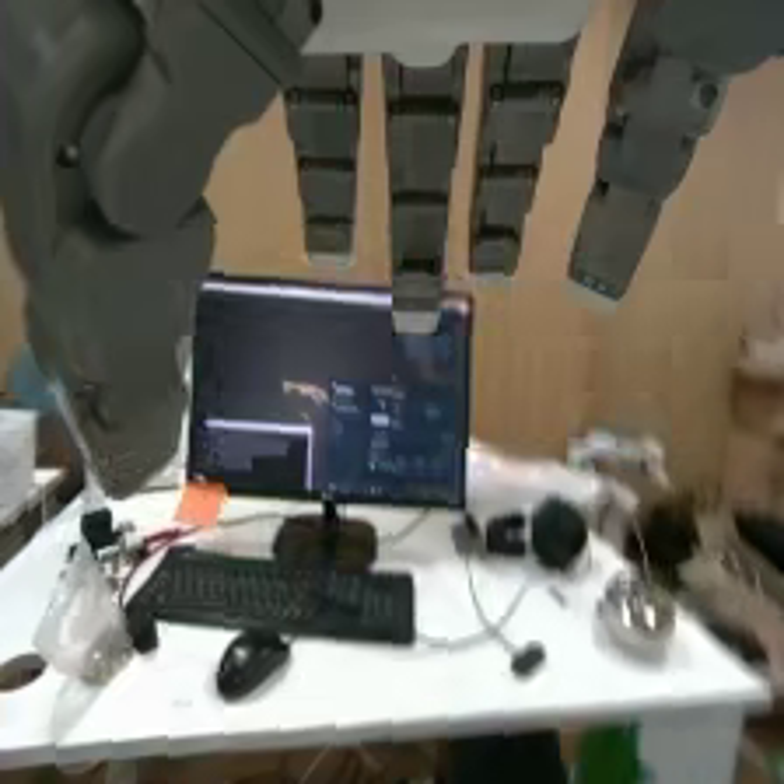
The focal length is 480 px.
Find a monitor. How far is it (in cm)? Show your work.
Pixel: (302, 390)
Edge pixels: (195, 384), (467, 401)
Size in pixels = sqrt((467 - 195)^2 + (401 - 384)^2) = 273 px
Real size ≈ 53.7 cm
Depth = focal length * real size / size in pixels = 480 * 53.7 / 273 = 94.4 cm
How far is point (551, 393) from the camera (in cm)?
271.1
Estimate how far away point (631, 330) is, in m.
3.06
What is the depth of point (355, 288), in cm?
95.4
